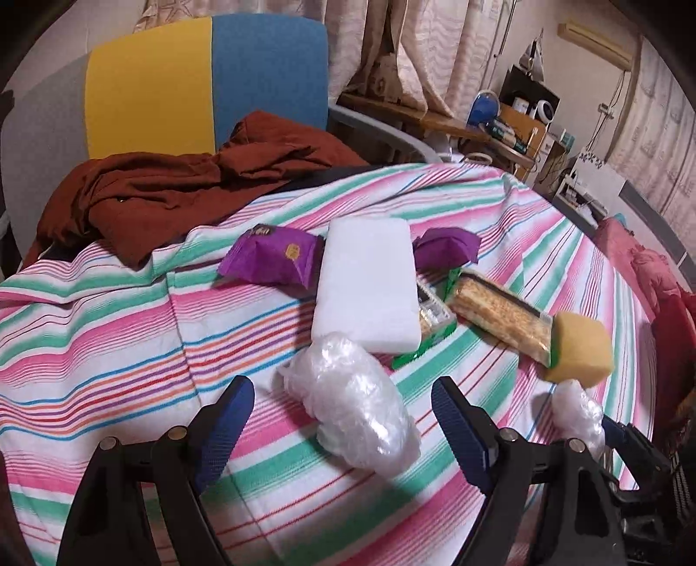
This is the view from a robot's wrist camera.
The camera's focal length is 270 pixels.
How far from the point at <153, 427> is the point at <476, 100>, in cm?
~200.4 cm
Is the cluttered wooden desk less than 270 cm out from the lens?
Yes
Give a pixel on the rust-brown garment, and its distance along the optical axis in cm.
<187, 192>, 21.0 cm
